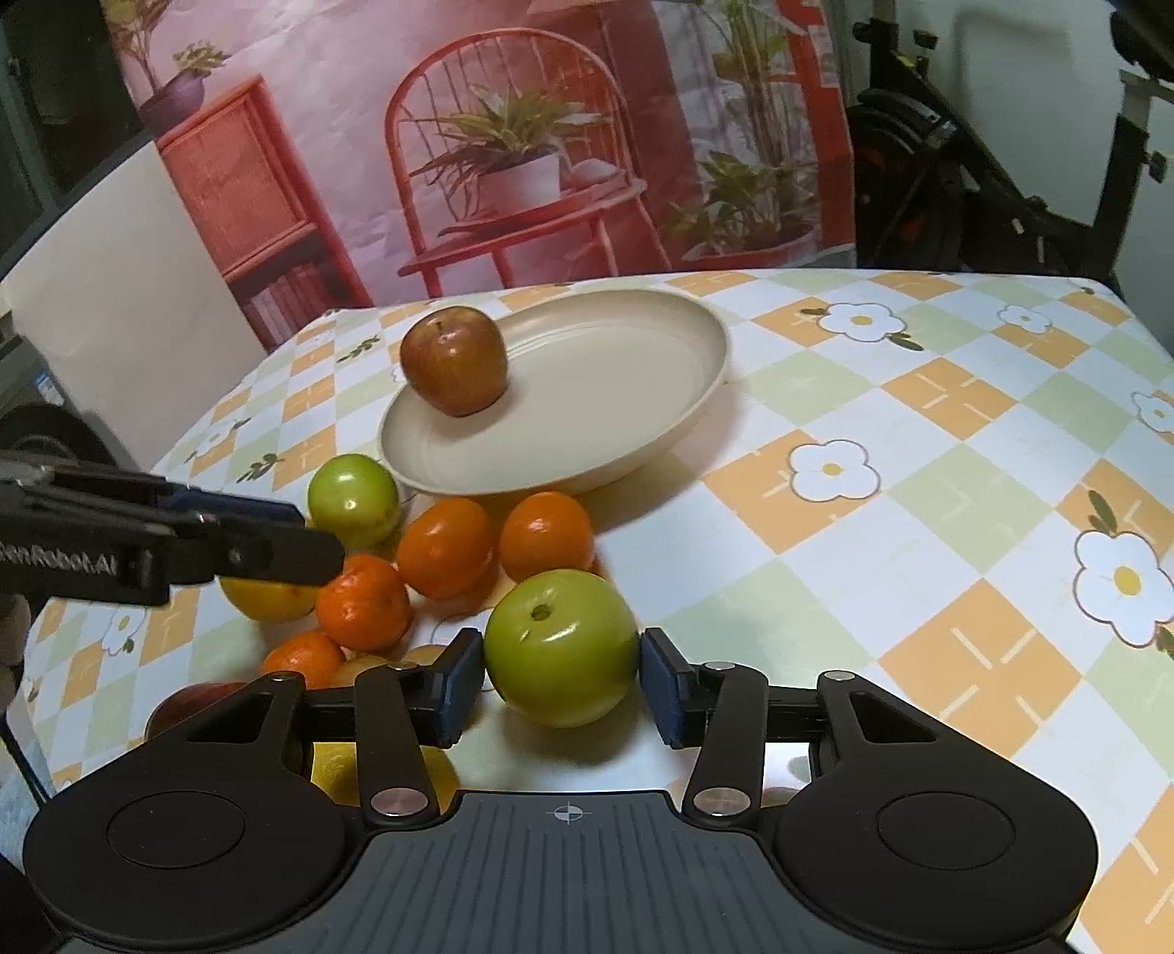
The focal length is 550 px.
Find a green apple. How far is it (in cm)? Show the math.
Position in the image: (560, 637)
Endpoints: (561, 569), (561, 727)
Size in the image = 727 - 569 = 158 px
Actual size ≈ 4.1 cm
Distance = focal length * actual size / size in the image = 550 * 4.1 / 158 = 14.3 cm
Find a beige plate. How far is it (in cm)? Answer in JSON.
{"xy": [613, 376], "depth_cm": 30.4}
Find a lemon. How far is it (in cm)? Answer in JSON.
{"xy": [263, 601], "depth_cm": 22.0}
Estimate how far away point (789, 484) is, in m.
0.214
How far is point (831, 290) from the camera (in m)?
0.326
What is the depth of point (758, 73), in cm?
74.2
